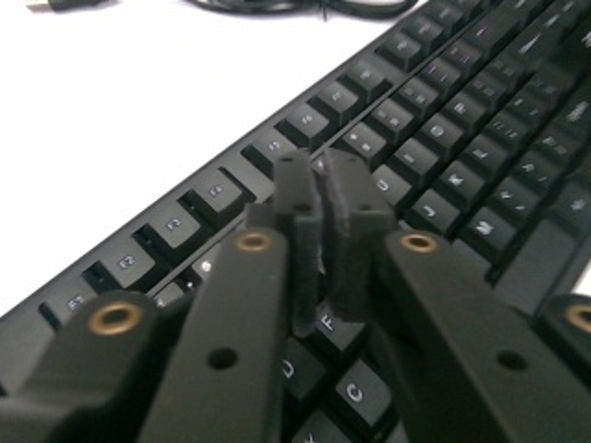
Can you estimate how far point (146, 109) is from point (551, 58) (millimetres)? 193mm
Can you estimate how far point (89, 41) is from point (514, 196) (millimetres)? 210mm
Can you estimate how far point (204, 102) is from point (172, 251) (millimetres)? 88mm
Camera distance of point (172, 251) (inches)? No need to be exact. 5in
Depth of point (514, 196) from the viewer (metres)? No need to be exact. 0.15m
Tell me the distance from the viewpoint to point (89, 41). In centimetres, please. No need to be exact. 20cm
